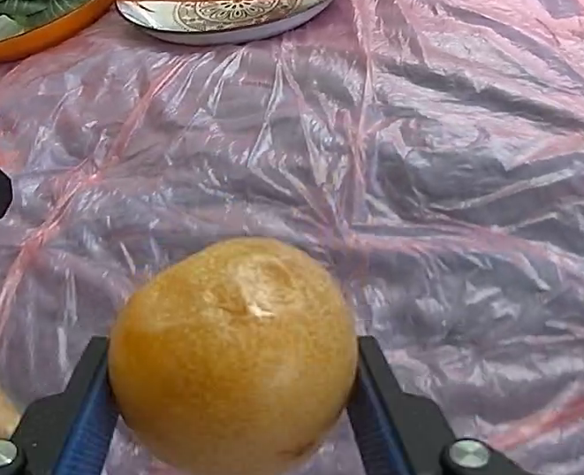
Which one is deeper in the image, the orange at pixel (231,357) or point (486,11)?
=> Point (486,11)
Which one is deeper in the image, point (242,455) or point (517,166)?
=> Point (517,166)
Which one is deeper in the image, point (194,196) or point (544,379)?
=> Point (194,196)
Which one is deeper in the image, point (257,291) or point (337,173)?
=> Point (337,173)
